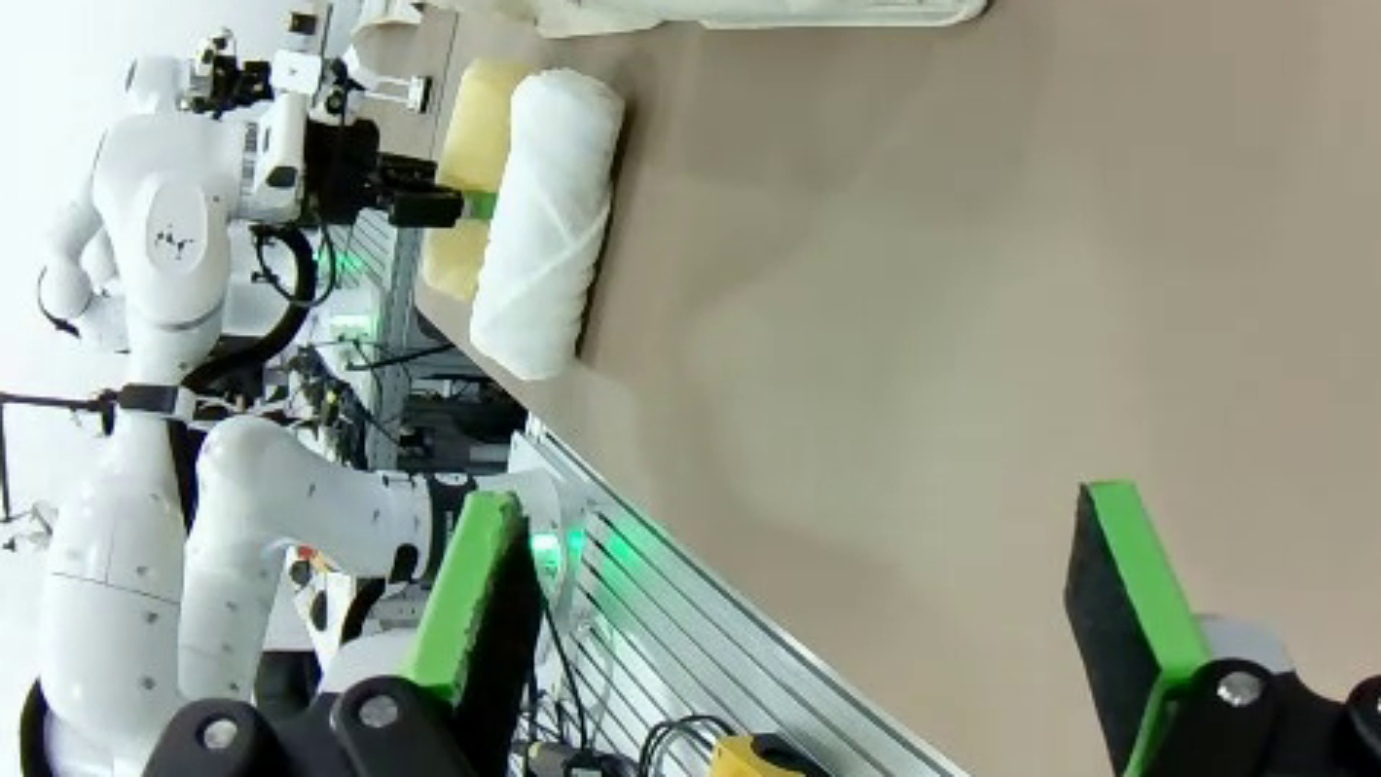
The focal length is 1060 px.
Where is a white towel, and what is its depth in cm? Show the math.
Location: (564, 115)
Endpoints: (518, 374), (575, 73)
Apparent span = sqrt((575 - 518)^2 + (374 - 73)^2) = 306 px
Physical span: about 21.8 cm
Distance = focal length * physical span / apparent span = 1060 * 21.8 / 306 = 75.5 cm
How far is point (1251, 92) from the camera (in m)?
0.342
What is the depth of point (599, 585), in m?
1.042
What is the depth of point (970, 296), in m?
0.443
